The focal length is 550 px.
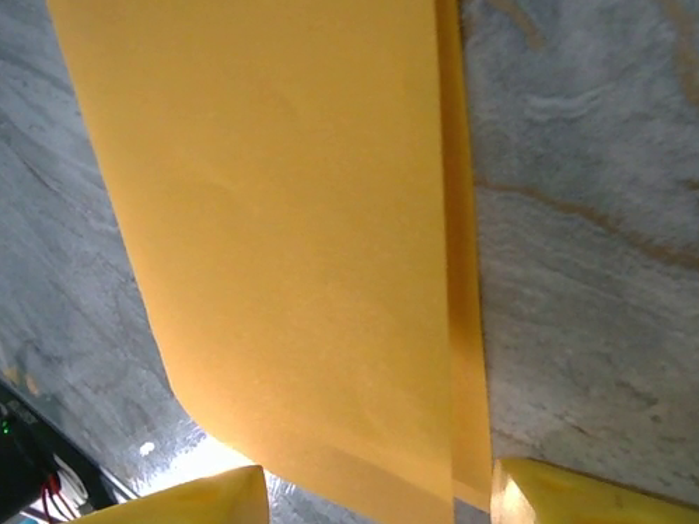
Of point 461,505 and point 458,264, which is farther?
point 461,505

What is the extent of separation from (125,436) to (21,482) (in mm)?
192

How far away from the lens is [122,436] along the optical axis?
0.258 metres

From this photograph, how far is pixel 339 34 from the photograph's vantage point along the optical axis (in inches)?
2.98

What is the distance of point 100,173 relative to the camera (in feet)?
0.491

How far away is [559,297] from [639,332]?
0.035 feet

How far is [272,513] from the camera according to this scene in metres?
0.174

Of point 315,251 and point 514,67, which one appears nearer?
point 514,67

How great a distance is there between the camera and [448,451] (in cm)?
9.7

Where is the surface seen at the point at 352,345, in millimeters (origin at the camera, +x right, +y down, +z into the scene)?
(1, 16, 102)

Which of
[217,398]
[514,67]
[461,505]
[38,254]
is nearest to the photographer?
[514,67]

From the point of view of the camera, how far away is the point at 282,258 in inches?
4.13

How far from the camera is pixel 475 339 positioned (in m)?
0.084

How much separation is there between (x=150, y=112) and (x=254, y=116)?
1.27 inches

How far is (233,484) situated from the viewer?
82 mm

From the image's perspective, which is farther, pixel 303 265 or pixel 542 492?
pixel 303 265

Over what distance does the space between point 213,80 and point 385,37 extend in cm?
3.8

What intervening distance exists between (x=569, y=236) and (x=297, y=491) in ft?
0.386

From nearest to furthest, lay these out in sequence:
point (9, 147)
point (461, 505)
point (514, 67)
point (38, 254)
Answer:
point (514, 67) → point (461, 505) → point (9, 147) → point (38, 254)

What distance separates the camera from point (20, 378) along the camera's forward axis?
375mm

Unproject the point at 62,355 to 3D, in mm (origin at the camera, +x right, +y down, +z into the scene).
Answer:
(-137, 45, 265)

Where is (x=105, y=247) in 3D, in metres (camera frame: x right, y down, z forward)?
(-0.074, -0.004, 0.170)

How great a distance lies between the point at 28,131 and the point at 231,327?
0.098 meters
